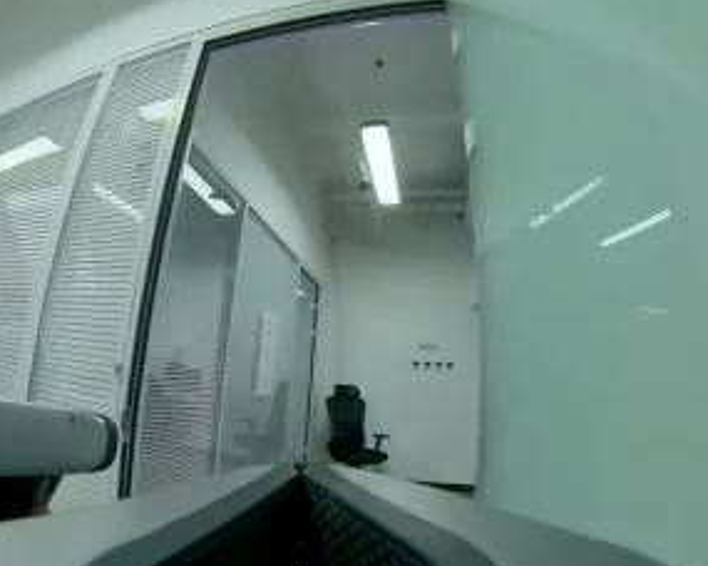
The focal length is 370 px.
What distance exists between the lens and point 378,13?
881 millimetres

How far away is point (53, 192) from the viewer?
1022 millimetres

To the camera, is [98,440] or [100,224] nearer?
[98,440]

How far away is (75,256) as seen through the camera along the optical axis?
92.1 centimetres

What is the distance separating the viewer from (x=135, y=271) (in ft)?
2.816

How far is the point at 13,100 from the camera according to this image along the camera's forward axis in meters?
1.261

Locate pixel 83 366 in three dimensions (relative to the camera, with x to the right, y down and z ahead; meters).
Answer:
(-0.710, 0.220, 0.827)

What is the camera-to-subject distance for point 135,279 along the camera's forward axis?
852mm

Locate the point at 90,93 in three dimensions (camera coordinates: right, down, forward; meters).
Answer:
(-0.972, -0.730, 1.125)

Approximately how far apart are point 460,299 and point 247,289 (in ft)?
7.055

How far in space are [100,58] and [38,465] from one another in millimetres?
1660

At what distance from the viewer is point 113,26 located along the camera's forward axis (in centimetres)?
119.6

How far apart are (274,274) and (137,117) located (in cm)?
148.1

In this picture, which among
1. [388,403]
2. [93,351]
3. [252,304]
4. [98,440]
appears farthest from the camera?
[388,403]

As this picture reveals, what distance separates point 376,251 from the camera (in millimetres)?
3730

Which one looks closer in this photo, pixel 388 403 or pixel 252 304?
pixel 252 304

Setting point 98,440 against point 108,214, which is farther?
point 108,214

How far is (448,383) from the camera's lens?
10.833 ft

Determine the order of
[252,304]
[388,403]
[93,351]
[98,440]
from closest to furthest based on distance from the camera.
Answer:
[98,440] < [93,351] < [252,304] < [388,403]

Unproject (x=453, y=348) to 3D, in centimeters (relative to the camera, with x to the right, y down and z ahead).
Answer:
(91.2, 59.6, 336.8)

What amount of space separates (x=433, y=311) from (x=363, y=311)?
658mm

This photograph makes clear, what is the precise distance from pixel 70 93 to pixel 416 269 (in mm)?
3058

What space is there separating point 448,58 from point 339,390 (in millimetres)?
2725
